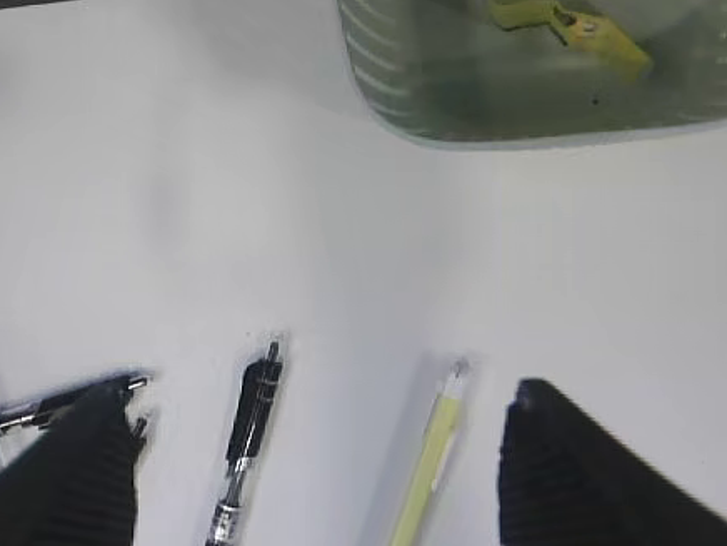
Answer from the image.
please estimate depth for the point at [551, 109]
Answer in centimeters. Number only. 34.6
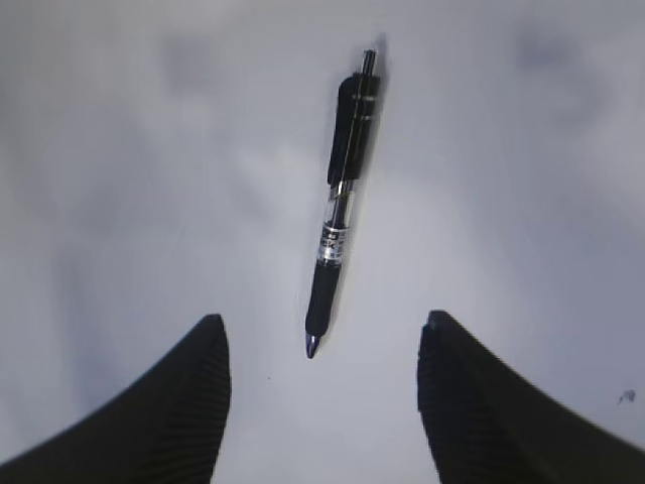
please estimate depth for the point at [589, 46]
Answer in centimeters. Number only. 17.2
